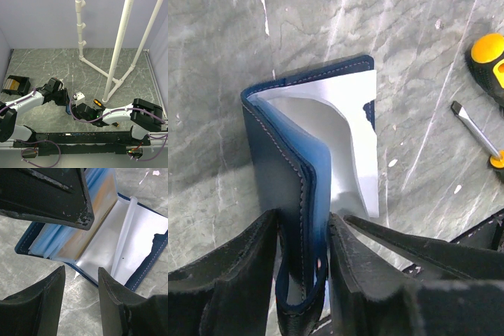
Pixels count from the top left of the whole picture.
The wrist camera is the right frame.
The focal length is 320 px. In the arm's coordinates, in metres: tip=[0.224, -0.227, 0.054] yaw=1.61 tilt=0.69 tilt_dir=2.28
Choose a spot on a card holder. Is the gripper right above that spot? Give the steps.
Card holder: pixel (276, 178)
Where the gripper would land: (263, 181)
Gap right in the image ≈ -0.010 m, ignoring height (the point only appears right of the landing spot because of the viewpoint)
Gap up in the image ≈ 0.022 m
Image right, in the arm's axes = (cos(yaw), sin(yaw)) = (cos(1.61), sin(1.61)) = (-0.039, 0.999)
Image up, in the arm's axes = (-sin(yaw), cos(yaw)) = (-0.999, -0.039)
Move = gap right · image right + gap up · image up = -0.010 · (-0.039, 0.999) + 0.022 · (-0.999, -0.039) = (-0.022, -0.011) m
New position = tip + move = (0.224, -0.227) + (-0.022, -0.011) = (0.202, -0.238) m
Length of the move = √((-0.022)² + (-0.011)²) = 0.025 m
Lined up (within 0.02 m)? 0.025 ≥ 0.02, so no
